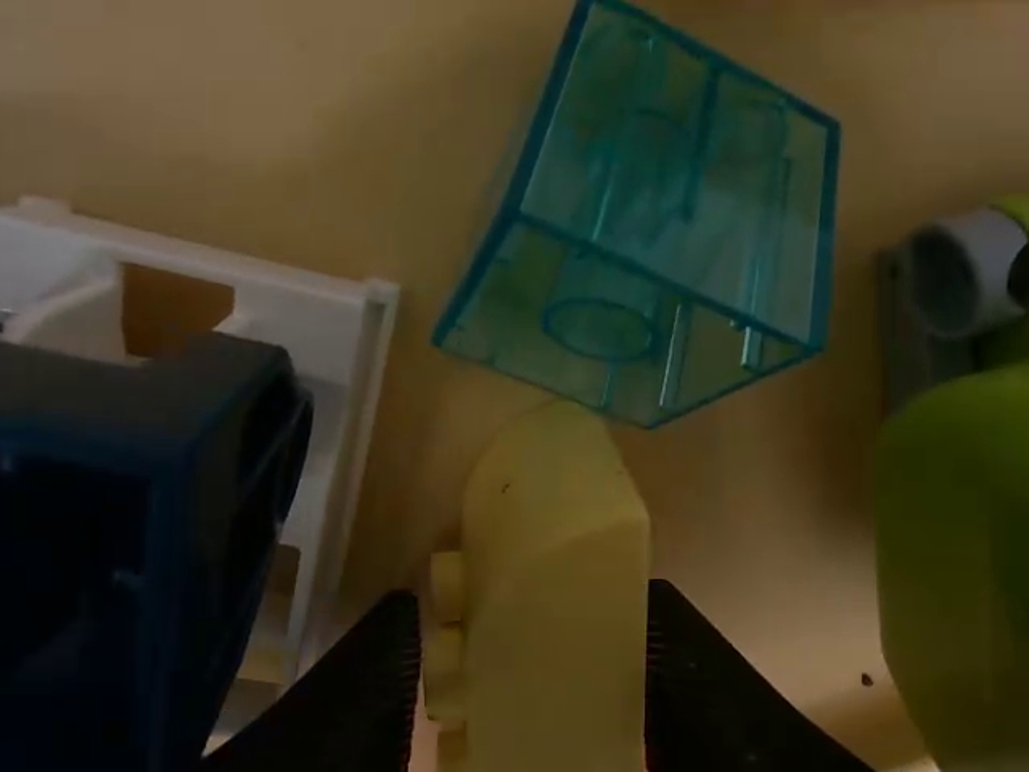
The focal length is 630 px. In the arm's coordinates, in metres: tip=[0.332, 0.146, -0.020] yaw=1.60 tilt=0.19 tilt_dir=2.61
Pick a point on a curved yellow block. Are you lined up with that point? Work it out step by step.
Curved yellow block: at (555, 578)
Spot straight below the gripper: (531, 620)
Gap right in the image ≈ 0.000 m
Gap up in the image ≈ 0.022 m
Image right, in the arm's axes = (cos(yaw), sin(yaw)) = (cos(1.60), sin(1.60)) = (-0.029, 1.000)
Image up, in the arm's axes = (-sin(yaw), cos(yaw)) = (-1.000, -0.029)
Move = gap right · image right + gap up · image up = 0.000 · (-0.029, 1.000) + 0.022 · (-1.000, -0.029) = (-0.022, -0.001) m
Goal = tip + move = (0.332, 0.146) + (-0.022, -0.001) = (0.310, 0.145) m
Distance to move = √((-0.022)² + (-0.001)²) = 0.022 m
Lined up (within 0.02 m)? 0.022 ≥ 0.02, so no
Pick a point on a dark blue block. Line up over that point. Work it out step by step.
Dark blue block: at (95, 531)
Spot straight below the gripper: (531, 620)
Gap right in the image ≈ -0.033 m
Gap up in the image ≈ 0.040 m
Image right, in the arm's axes = (cos(yaw), sin(yaw)) = (cos(1.60), sin(1.60)) = (-0.029, 1.000)
Image up, in the arm's axes = (-sin(yaw), cos(yaw)) = (-1.000, -0.029)
Move = gap right · image right + gap up · image up = -0.033 · (-0.029, 1.000) + 0.040 · (-1.000, -0.029) = (-0.039, -0.034) m
Goal = tip + move = (0.332, 0.146) + (-0.039, -0.034) = (0.293, 0.112) m
Distance to move = √((-0.039)² + (-0.034)²) = 0.052 m
Lined up before moving (within 0.02 m)? 0.052 ≥ 0.02, so no
